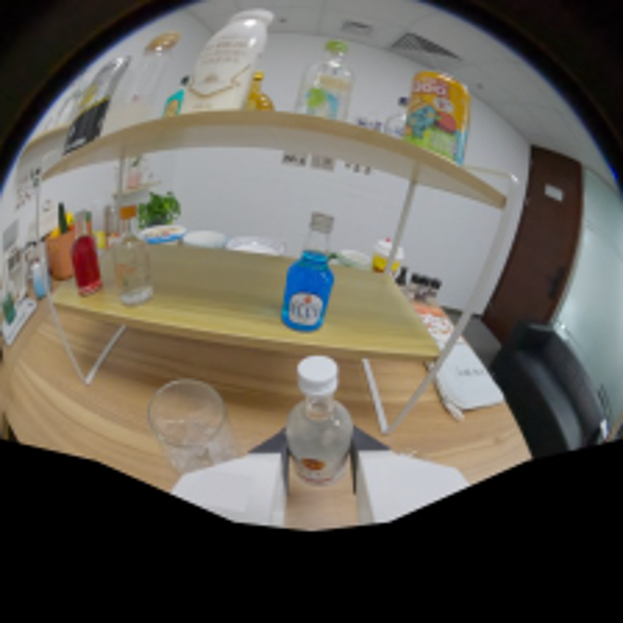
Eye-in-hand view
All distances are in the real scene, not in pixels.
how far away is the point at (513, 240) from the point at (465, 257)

0.77 metres

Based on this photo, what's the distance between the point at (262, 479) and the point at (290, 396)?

0.27 metres

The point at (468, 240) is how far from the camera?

2.00 metres

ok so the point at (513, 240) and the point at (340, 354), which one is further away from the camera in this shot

The point at (513, 240)

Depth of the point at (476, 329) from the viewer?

2.26 metres

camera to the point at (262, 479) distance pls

0.08 metres

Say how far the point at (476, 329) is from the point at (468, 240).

0.99 metres

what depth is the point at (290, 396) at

0.34 metres

